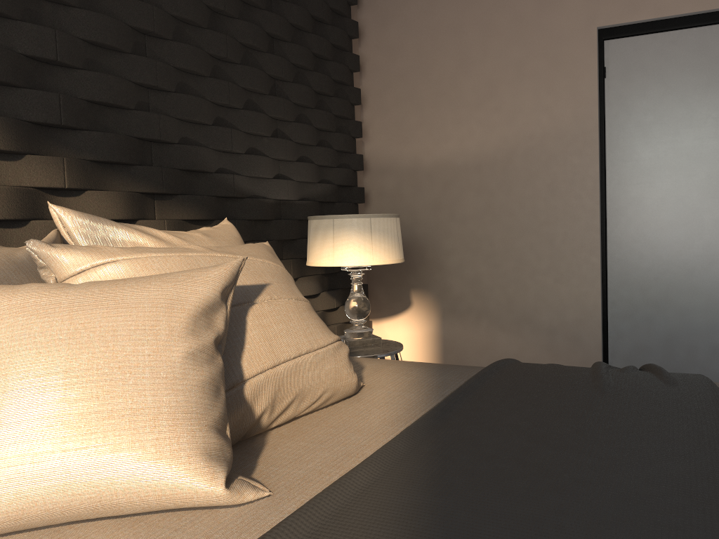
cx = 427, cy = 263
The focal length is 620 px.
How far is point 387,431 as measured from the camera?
1.28 m

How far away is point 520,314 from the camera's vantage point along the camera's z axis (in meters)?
3.62

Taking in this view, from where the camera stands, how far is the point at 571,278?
3.49m

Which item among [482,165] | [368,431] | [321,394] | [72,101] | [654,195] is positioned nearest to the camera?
[368,431]

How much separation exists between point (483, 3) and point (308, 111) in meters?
1.22

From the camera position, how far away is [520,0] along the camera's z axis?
3501 mm

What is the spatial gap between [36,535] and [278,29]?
2.62m

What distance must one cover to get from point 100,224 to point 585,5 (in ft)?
9.20

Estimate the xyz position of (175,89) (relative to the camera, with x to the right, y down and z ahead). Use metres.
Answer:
(-0.99, -0.68, 2.42)

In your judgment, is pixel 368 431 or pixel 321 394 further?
pixel 321 394

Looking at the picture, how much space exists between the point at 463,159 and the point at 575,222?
30.1 inches

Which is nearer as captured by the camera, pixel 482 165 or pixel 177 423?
pixel 177 423

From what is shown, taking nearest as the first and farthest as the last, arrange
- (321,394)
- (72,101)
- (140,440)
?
(140,440) < (321,394) < (72,101)

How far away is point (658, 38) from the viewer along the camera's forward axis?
328cm

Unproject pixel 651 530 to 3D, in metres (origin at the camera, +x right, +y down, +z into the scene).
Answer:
(0.30, 0.36, 0.83)

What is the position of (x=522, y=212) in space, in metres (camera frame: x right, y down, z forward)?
(0.55, -0.30, 3.58)

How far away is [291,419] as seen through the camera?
1382 millimetres

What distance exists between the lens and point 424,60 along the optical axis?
148 inches

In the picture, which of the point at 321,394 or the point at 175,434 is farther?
the point at 321,394

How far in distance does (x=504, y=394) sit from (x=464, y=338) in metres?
2.32

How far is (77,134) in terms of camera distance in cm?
204

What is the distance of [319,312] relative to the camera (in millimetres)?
3326

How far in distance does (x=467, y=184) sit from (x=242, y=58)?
4.85ft
